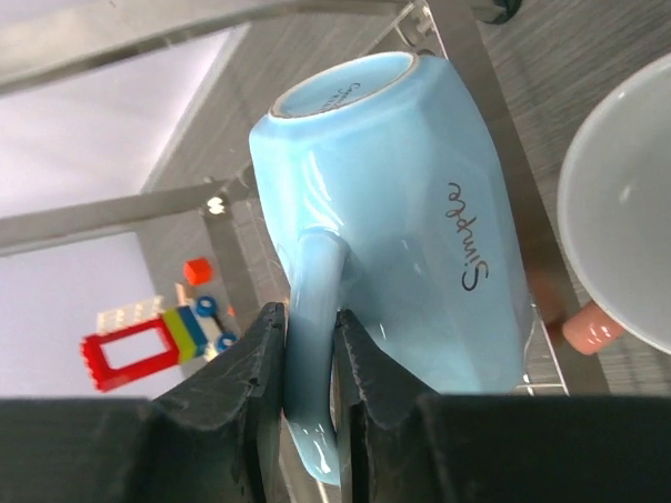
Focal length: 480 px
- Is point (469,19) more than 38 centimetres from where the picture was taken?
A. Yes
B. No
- B.
